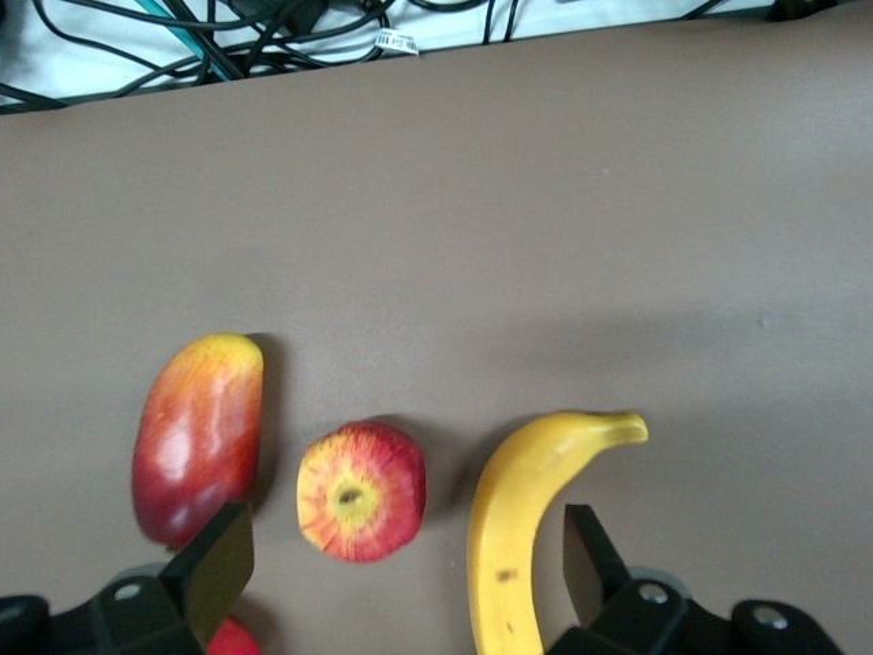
Query: If a robot correctly reported which side of the apple the red-yellow mango is on, what did it report, right or left?
Result: left
Query: Would you disagree or agree that, from the camera's view, the yellow banana is not on the gripper's right?
Result: disagree
Query: Which way, left or right, should the view swing so the shot moves off the apple and onto the red-yellow mango?
Result: left
